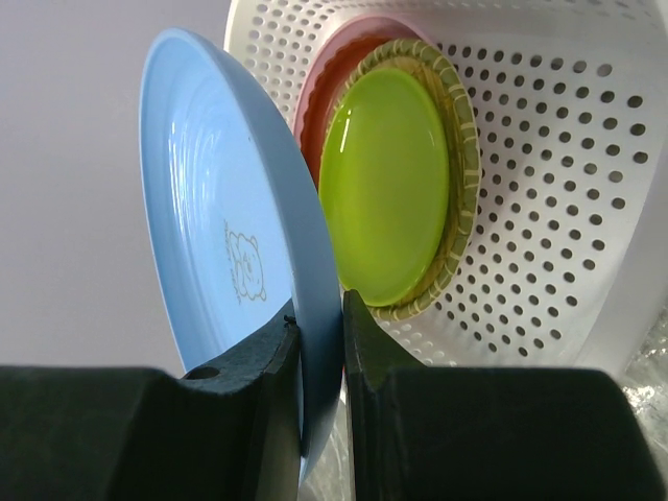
viewer distance to the surface at (213,191):
218 mm
depth of the surface at (290,355):
90 mm
estimated 3D distance, the surface at (77,174) to the surface at (221,256):
345 mm
the surface at (77,174) camera depth:
463 mm
depth to the surface at (221,256):
226 mm
the surface at (530,87) z distance from camera:
215 mm
